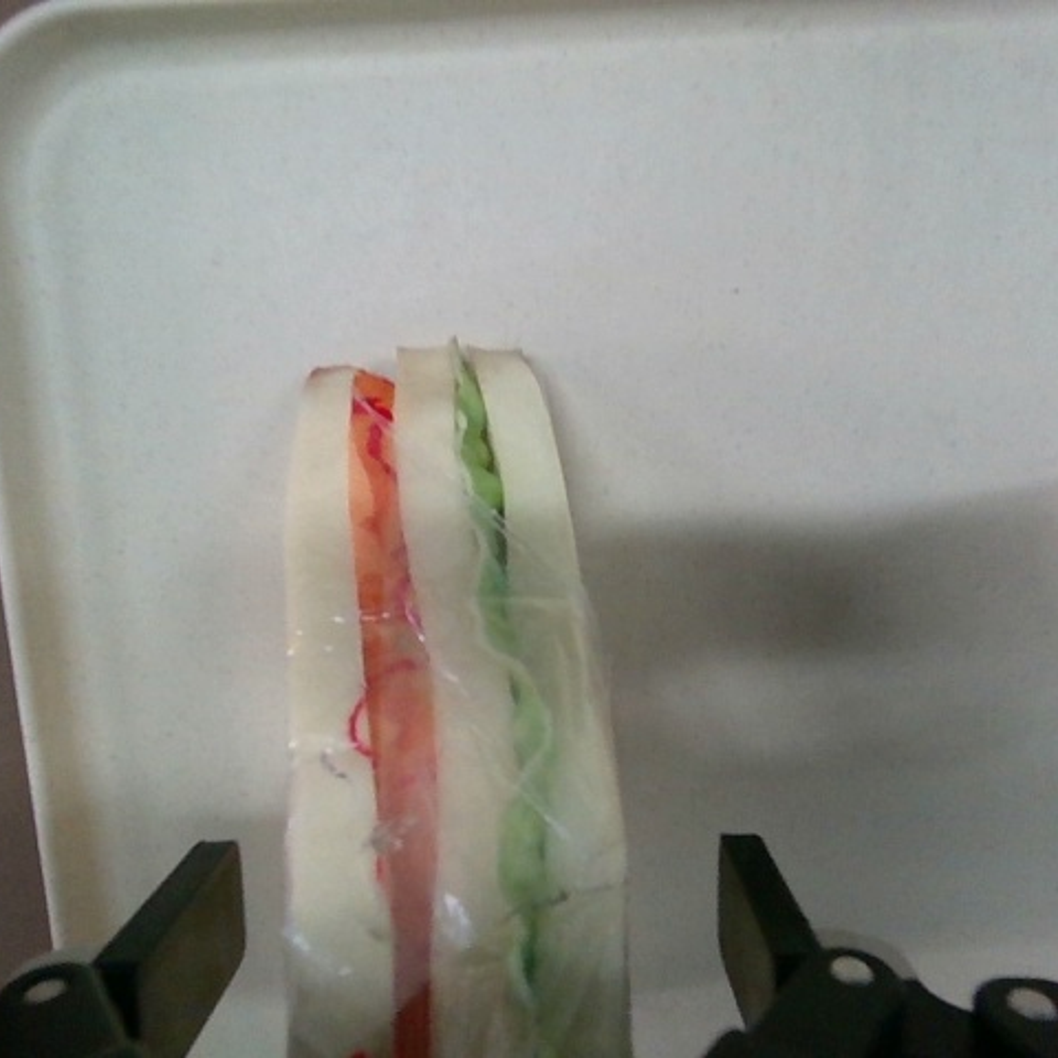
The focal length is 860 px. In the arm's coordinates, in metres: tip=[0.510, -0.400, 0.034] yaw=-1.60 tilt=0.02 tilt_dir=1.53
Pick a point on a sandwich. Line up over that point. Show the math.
Sandwich: at (455, 706)
Spot straight below the gripper: (474, 815)
Offset right in the image ~ 0.001 m
Offset up in the image ~ 0.035 m
Image right, in the arm's axes = (cos(yaw), sin(yaw)) = (cos(-1.60), sin(-1.60)) = (-0.029, -1.000)
Image up, in the arm's axes = (-sin(yaw), cos(yaw)) = (1.000, -0.029)
Move = offset right * image right + offset up * image up = 0.001 * (-0.029, -1.000) + 0.035 * (1.000, -0.029) = (0.035, -0.002) m
Goal = tip + move = (0.510, -0.400) + (0.035, -0.002) = (0.545, -0.402) m
Length of the move = sqrt(0.035**2 + (-0.002)**2) = 0.035 m
Lined up before the move (within 0.02 m)? 0.035 >= 0.02, so no
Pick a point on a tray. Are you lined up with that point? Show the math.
Tray: at (818, 265)
Spot straight below the gripper: (474, 815)
Offset right in the image ~ 0.071 m
Offset up in the image ~ 0.105 m
Image right, in the arm's axes = (cos(yaw), sin(yaw)) = (cos(-1.60), sin(-1.60)) = (-0.029, -1.000)
Image up, in the arm's axes = (-sin(yaw), cos(yaw)) = (1.000, -0.029)
Move = offset right * image right + offset up * image up = 0.071 * (-0.029, -1.000) + 0.105 * (1.000, -0.029) = (0.103, -0.074) m
Goal = tip + move = (0.510, -0.400) + (0.103, -0.074) = (0.613, -0.474) m
Length of the move = sqrt(0.103**2 + (-0.074)**2) = 0.127 m
Lined up (within 0.02 m)? 0.127 >= 0.02, so no
